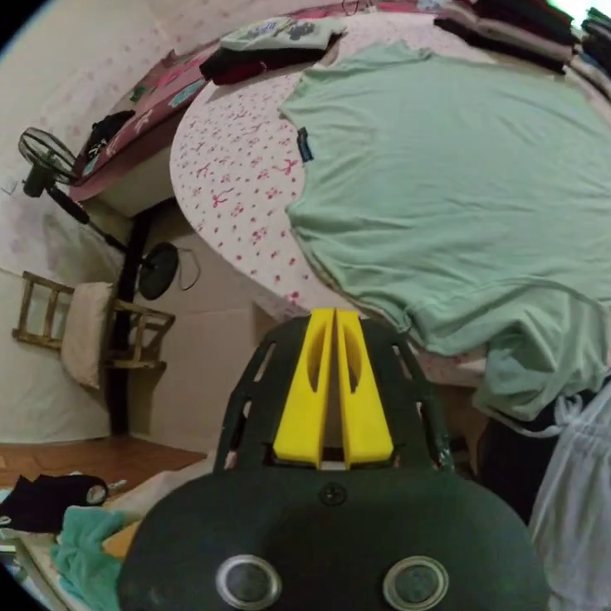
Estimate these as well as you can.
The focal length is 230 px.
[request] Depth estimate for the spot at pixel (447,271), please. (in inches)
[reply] ~7.4 inches
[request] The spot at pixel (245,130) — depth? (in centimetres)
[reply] ~33.6 centimetres
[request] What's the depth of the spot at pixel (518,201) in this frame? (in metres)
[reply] ~0.176 metres
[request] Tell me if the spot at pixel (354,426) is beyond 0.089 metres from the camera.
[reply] no
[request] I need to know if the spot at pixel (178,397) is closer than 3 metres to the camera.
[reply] yes
